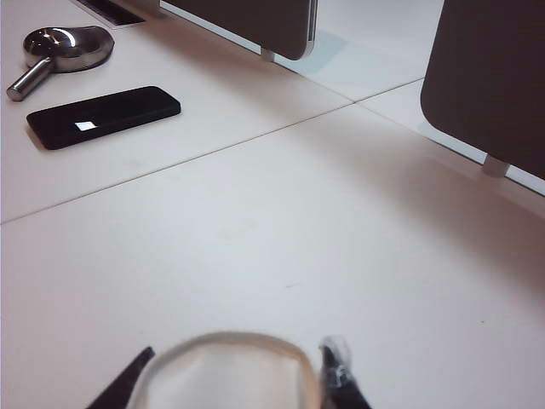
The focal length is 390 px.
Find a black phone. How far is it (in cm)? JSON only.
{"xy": [104, 116], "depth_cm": 45.7}
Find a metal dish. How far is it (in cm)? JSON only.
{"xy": [61, 49], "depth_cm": 57.8}
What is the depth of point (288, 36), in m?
0.573
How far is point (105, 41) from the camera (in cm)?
64.1
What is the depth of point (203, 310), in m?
0.269
